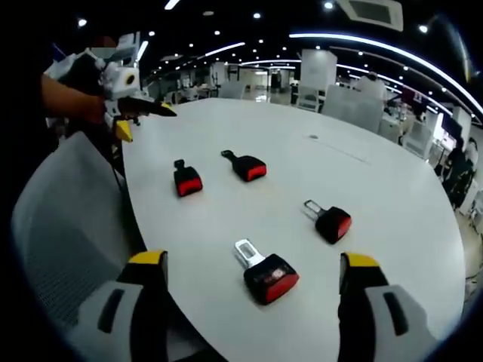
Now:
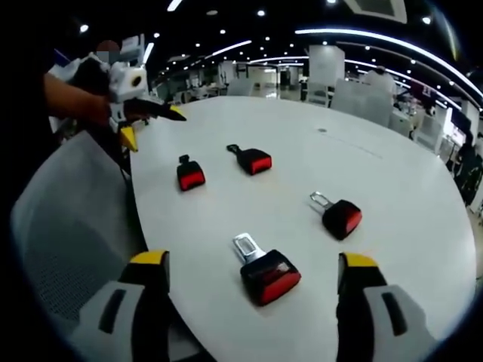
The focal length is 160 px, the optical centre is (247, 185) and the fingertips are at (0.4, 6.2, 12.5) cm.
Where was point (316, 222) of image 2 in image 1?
[310, 228]
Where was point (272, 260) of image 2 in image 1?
[273, 263]
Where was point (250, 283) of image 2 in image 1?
[253, 285]
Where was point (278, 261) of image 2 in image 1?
[278, 264]
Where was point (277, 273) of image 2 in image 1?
[278, 275]
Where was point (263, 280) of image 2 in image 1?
[265, 282]
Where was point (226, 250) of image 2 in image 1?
[227, 255]
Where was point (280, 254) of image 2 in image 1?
[279, 258]
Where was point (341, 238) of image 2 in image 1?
[333, 242]
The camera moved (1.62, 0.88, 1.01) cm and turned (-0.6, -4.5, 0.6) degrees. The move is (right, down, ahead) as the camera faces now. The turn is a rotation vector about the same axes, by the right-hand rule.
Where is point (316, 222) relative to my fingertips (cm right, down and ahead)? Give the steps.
In image 1: (310, 228)
Lens distortion: small
Corrected for the turn = (310, 228) rotated by (0.6, 4.5, -0.6) degrees = (325, 227)
Shift in x = 325 - 316 = 9 px, too small to triangulate
Depth ≈ 21.0 cm
Right of the camera ≈ 10.0 cm
Down from the camera ≈ 5.5 cm
Offset = (right, down, depth) - fingertips = (10.0, 5.5, 21.0) - (0.4, 6.2, 12.5) = (9.6, -0.7, 8.5) cm
Between the fingers? no
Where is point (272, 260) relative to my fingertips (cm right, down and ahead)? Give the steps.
In image 1: (273, 263)
Lens distortion: small
Corrected for the turn = (273, 263) rotated by (0.6, 4.5, -0.6) degrees = (287, 262)
Shift in x = 287 - 272 = 15 px
Pixels from centre = 287 - 247 = 40 px
Depth = (focal length * move right - pixels from centre * move ahead) / shift = (160 * 1.62 - 40 * 1.01) / 15 = (259.2 - 40.4) / 15 = 218.8 / 15 = 14.6 cm
Right of the camera ≈ 2.6 cm
Down from the camera ≈ 7.6 cm
Offset = (right, down, depth) - fingertips = (2.6, 7.6, 14.6) - (0.4, 6.2, 12.5) = (2.2, 1.4, 2.1) cm
Between the fingers? no
